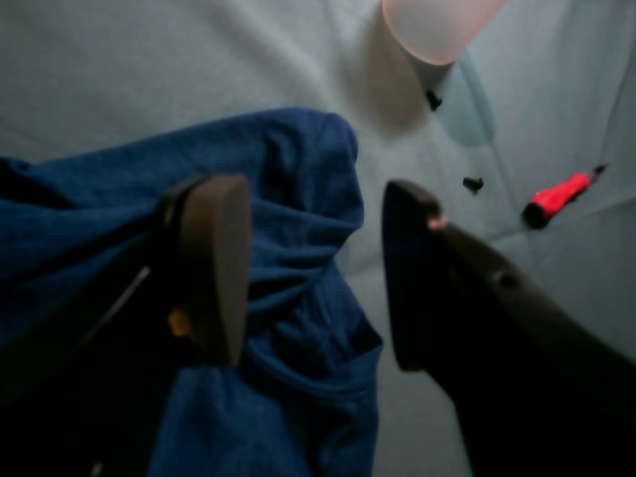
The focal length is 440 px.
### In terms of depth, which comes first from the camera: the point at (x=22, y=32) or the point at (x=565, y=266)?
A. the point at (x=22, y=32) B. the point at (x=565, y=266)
A. the point at (x=22, y=32)

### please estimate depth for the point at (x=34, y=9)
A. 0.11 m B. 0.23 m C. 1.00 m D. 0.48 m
B. 0.23 m

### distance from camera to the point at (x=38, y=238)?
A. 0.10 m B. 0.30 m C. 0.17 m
C. 0.17 m

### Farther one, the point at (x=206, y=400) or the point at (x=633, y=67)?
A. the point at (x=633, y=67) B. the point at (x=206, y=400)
A. the point at (x=633, y=67)

